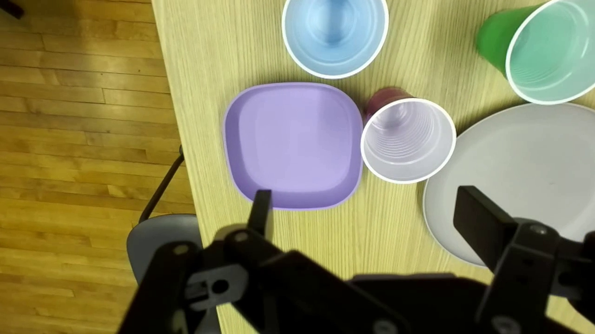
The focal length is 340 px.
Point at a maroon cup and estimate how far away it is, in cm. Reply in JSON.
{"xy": [406, 144], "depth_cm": 42.6}
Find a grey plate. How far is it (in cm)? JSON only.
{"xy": [520, 172], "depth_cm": 46.1}
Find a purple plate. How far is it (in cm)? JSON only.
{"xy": [293, 139], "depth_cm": 47.4}
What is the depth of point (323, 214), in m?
0.52
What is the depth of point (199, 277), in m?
0.11
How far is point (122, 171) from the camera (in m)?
1.48
